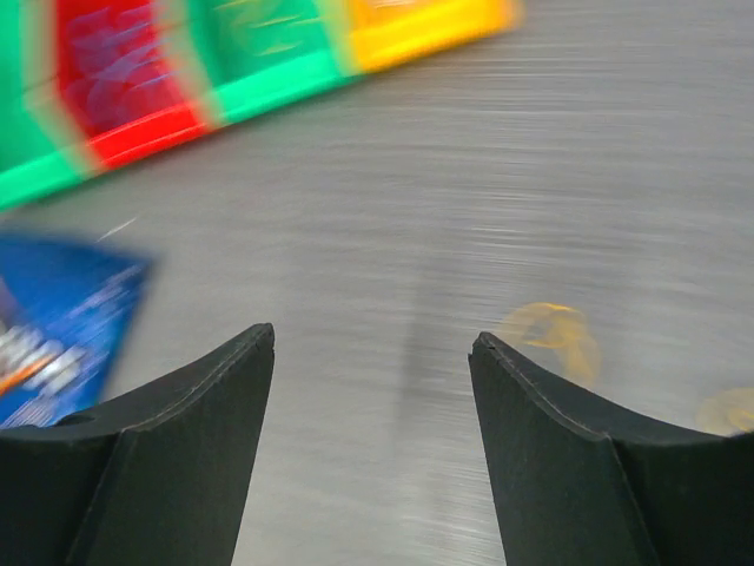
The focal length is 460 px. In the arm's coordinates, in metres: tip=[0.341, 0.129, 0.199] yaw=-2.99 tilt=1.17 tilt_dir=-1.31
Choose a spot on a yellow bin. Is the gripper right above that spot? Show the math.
Yellow bin: pixel (394, 32)
Going straight down, the gripper lands at: (437, 380)
Gap right in the picture ~ -0.019 m
Gap up in the picture ~ 0.250 m
Picture right, in the arm's axes = (cos(yaw), sin(yaw)) = (cos(-2.99), sin(-2.99)) = (-0.989, -0.151)
Picture up, in the arm's axes = (-sin(yaw), cos(yaw)) = (0.151, -0.989)
Move = gap right * picture right + gap up * picture up = -0.019 * (-0.989, -0.151) + 0.250 * (0.151, -0.989) = (0.057, -0.244) m
New position = tip + move = (0.341, 0.129) + (0.057, -0.244) = (0.398, -0.115) m
Distance to move = sqrt(0.057**2 + (-0.244)**2) = 0.251 m
Lined up (within 0.02 m)? 0.251 >= 0.02, so no
